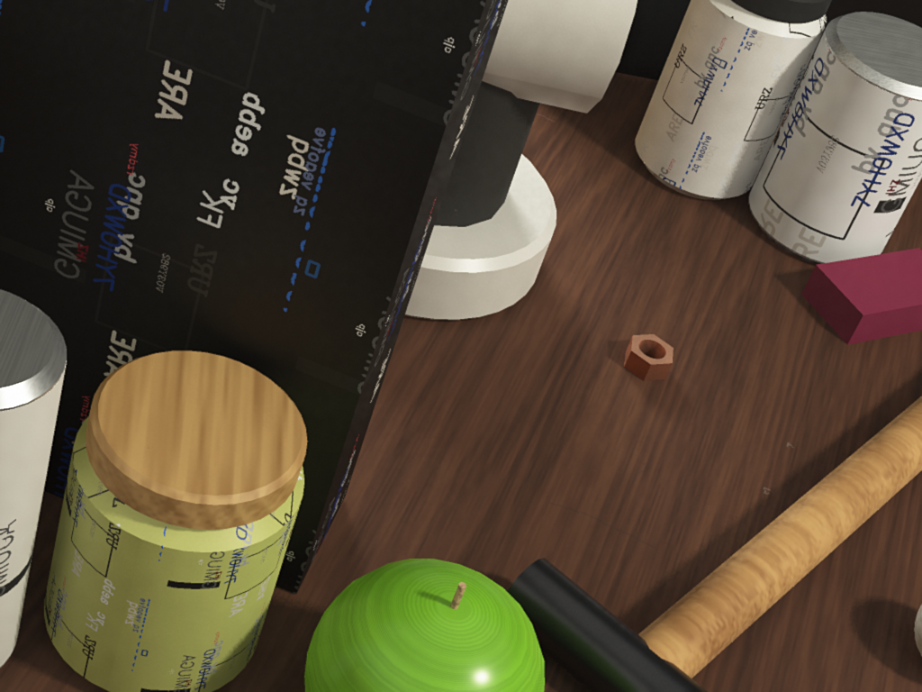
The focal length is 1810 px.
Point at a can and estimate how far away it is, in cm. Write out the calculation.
Pixel: (846, 143)
Edge pixels: (801, 259), (910, 22)
Apparent size = sqrt((910 - 801)^2 + (259 - 22)^2) = 261 px
Real size: about 12.7 cm
Distance = focal length * real size / apparent size = 1810 * 12.7 / 261 = 88.1 cm
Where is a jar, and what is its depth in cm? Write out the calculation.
Pixel: (174, 523)
Edge pixels: (63, 504), (286, 546)
Apparent size = sqrt((286 - 63)^2 + (546 - 504)^2) = 227 px
Real size: about 7.2 cm
Distance = focal length * real size / apparent size = 1810 * 7.2 / 227 = 57.4 cm
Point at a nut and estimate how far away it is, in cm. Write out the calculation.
Pixel: (648, 357)
Edge pixels: (628, 348), (669, 367)
Apparent size = sqrt((669 - 628)^2 + (367 - 348)^2) = 45 px
Real size: about 2.0 cm
Distance = focal length * real size / apparent size = 1810 * 2.0 / 45 = 80.4 cm
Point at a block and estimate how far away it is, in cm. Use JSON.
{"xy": [869, 295], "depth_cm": 87.2}
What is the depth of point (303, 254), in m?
0.567
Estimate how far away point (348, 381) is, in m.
0.591
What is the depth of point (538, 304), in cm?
82.7
